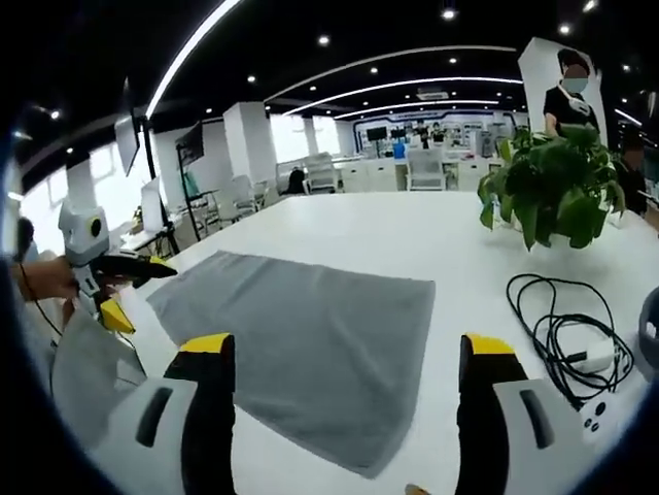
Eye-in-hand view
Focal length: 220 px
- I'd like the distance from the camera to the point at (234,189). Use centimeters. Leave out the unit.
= 355
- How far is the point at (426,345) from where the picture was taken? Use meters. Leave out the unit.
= 0.25
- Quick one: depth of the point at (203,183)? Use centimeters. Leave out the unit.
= 419
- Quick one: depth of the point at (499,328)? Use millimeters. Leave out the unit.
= 236
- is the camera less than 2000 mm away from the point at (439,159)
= no
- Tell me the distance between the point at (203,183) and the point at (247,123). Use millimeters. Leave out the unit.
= 1696
